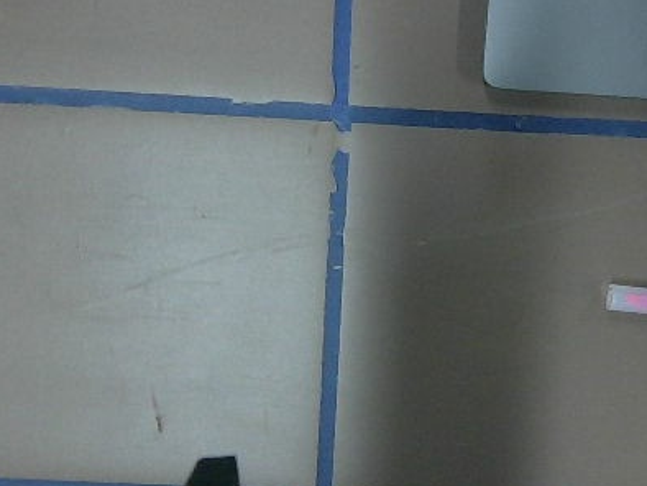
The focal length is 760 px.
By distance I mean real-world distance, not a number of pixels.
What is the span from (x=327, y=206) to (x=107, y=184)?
5.09 inches

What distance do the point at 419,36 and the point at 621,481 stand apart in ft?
1.00

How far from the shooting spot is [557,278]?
1.484 ft

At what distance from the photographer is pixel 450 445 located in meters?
0.48

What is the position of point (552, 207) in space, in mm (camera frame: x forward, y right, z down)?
(444, 137, -21)

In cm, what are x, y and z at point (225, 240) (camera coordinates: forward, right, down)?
(46.4, -5.8, -0.2)

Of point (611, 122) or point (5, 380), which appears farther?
point (5, 380)

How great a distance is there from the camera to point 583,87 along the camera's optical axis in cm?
41.9

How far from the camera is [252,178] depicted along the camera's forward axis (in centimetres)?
45.5

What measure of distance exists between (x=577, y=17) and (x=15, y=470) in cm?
43.6

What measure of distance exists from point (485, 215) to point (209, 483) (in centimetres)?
33.6

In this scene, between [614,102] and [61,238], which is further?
[61,238]

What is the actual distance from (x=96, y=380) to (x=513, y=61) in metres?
0.32

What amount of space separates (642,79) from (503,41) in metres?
0.08

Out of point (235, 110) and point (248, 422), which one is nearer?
point (235, 110)

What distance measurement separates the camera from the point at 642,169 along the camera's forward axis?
0.43m

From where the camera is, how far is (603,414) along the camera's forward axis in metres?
0.47

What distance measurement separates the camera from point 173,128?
0.45 meters

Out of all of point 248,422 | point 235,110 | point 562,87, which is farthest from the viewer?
point 248,422

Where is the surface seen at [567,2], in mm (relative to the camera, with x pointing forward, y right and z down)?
(410, 137, -135)

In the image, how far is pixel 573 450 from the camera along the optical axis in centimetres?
47.4

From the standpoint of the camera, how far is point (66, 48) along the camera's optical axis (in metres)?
0.45

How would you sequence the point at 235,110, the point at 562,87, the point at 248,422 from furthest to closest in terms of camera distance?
the point at 248,422 → the point at 235,110 → the point at 562,87
